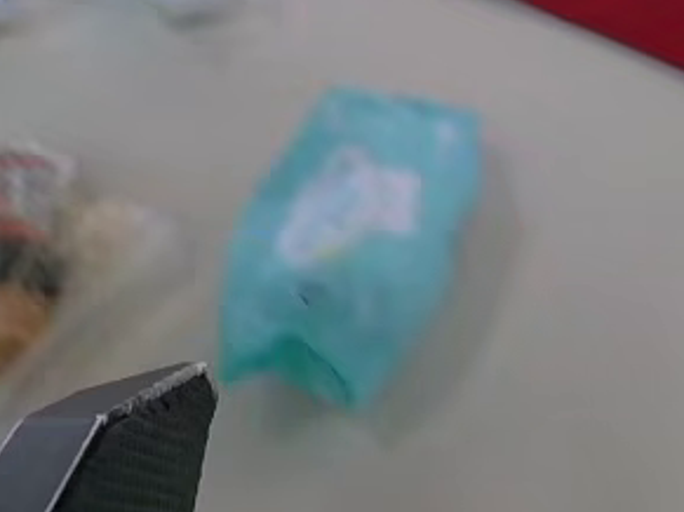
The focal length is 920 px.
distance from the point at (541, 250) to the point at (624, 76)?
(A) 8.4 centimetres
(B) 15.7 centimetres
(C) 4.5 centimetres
A
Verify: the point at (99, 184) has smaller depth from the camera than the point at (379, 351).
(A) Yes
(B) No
B
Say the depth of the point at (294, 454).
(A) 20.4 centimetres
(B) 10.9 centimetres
A
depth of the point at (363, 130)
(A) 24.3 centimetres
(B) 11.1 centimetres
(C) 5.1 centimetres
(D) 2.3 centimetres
A
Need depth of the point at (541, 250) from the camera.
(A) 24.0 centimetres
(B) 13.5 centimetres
A
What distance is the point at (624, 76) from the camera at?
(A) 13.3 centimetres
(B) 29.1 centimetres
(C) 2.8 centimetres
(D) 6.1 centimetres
B
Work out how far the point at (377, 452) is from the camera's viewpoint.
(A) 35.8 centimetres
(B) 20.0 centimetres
B
